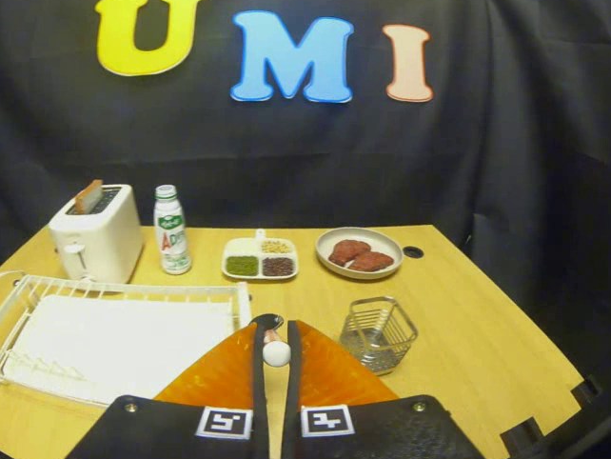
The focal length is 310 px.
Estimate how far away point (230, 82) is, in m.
0.791
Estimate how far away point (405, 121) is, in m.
0.914
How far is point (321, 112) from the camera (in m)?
0.864
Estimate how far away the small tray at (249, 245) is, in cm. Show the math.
Physical span ≈ 15.7 cm
Edge pixels: (223, 254), (297, 254)
Apparent span = 297 - 223 = 74 px
Distance from the camera = focal length × physical span / apparent span = 310 × 15.7 / 74 = 65.8 cm
